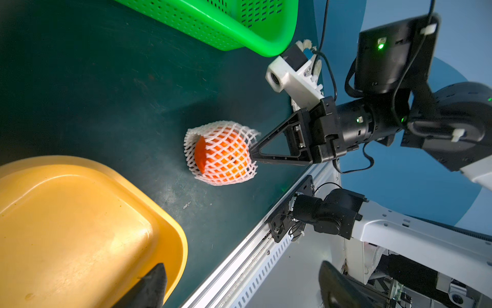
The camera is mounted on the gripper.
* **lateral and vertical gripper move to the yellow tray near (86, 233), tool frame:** 0.165m to the left, 0.054m down.
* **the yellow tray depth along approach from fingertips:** 0.068m.
